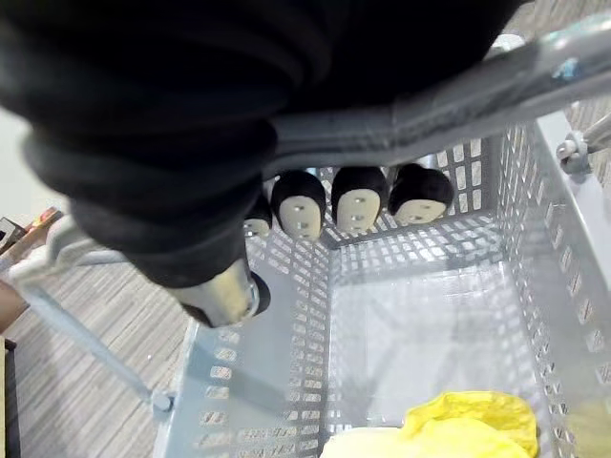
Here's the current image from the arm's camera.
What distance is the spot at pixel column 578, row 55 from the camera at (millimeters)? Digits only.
49
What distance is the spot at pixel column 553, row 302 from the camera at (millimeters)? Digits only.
166
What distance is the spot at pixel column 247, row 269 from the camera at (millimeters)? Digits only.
96
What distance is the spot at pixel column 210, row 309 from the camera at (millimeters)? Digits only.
89
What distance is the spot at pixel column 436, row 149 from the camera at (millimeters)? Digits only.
69
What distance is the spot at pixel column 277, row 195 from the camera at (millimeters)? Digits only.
95
